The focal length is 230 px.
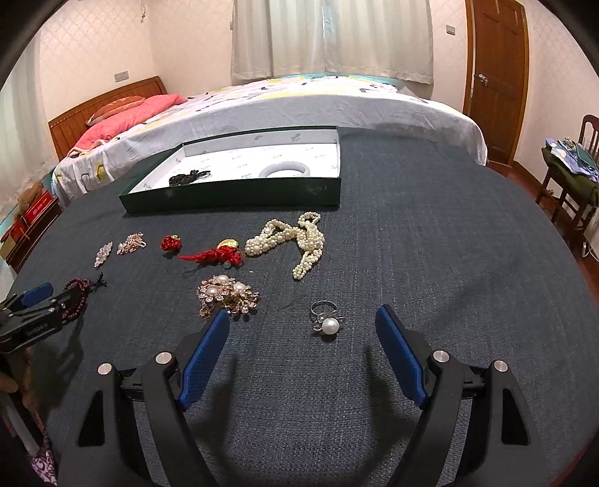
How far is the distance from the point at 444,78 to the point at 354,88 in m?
1.502

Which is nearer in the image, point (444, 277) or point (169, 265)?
point (444, 277)

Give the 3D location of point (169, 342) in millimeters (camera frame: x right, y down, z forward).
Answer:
(-101, 70, 144)

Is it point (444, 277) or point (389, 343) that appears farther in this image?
point (444, 277)

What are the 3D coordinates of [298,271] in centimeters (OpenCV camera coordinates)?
(-0.3, 1.6, 17.8)

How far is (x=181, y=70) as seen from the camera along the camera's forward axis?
1451mm

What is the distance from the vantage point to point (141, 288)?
0.182m

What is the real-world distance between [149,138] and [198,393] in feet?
2.715

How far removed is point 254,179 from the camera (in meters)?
0.228

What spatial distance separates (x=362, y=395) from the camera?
0.114 metres

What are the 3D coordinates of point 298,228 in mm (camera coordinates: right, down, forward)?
(-3, -22, 223)

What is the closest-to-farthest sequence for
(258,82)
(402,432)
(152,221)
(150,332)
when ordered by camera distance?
(402,432) < (150,332) < (152,221) < (258,82)

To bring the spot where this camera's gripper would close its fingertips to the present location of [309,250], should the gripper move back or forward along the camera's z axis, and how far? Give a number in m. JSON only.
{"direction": "forward", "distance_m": 0.064}

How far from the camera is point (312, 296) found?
167 millimetres

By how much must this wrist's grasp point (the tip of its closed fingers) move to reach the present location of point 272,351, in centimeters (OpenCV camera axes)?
(-2.1, 2.9, 1.0)

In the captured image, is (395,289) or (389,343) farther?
(395,289)

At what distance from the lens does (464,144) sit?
0.457m

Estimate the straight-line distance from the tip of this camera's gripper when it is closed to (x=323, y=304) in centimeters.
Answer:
3.5

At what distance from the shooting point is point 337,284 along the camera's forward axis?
17.4 cm

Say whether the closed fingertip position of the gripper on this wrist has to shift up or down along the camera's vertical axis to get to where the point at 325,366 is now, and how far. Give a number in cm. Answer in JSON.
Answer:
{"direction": "down", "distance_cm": 3.5}

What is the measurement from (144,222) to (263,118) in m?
0.416

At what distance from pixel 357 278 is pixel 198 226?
0.181 metres

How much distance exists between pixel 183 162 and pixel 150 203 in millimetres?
179

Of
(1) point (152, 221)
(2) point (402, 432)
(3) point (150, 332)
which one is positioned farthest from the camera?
(1) point (152, 221)

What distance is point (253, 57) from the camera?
4.436 ft

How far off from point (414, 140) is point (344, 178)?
0.997 ft

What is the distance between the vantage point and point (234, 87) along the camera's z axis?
56.07 inches
